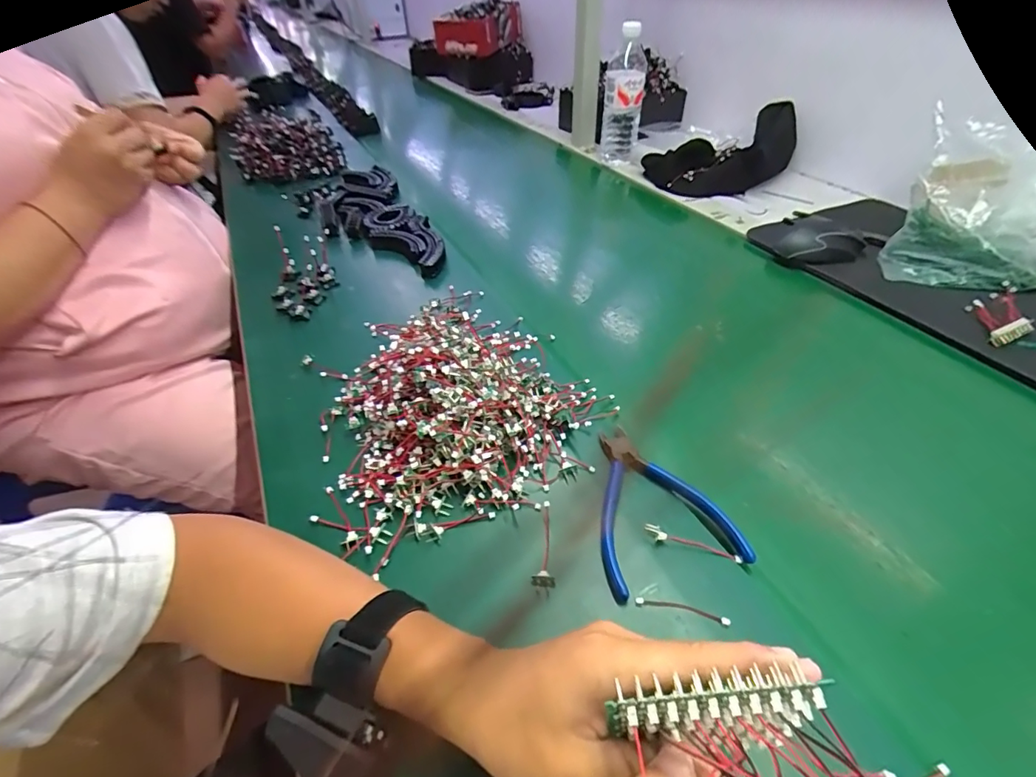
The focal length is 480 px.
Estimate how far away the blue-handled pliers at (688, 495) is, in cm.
36.9
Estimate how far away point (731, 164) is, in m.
0.832
